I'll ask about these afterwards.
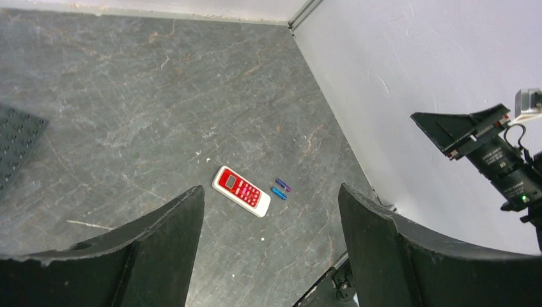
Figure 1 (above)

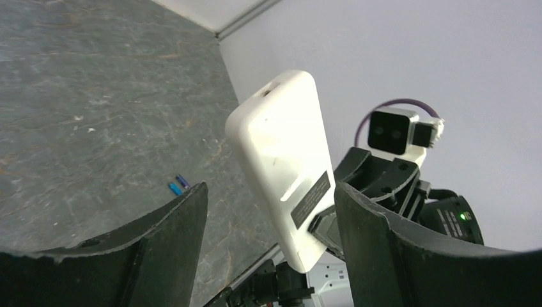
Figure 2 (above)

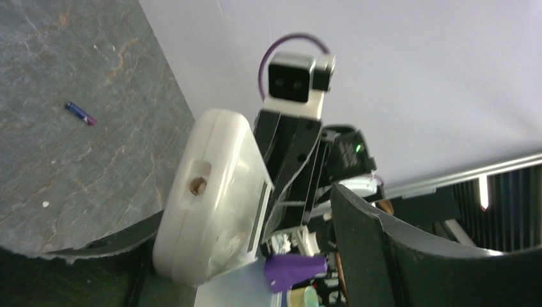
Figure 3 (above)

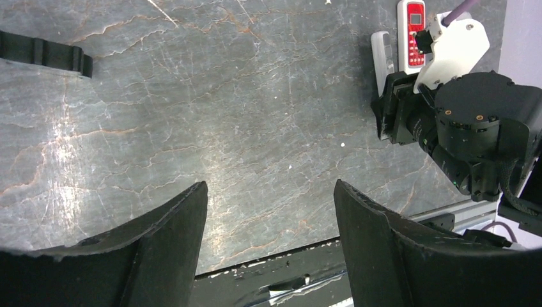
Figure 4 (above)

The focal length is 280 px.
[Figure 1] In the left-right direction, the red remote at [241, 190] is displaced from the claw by 0.067 m to the left.
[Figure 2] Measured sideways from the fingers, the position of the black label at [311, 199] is 0.024 m to the right.
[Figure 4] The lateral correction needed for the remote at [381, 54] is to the right.
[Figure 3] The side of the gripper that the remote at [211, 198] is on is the left.
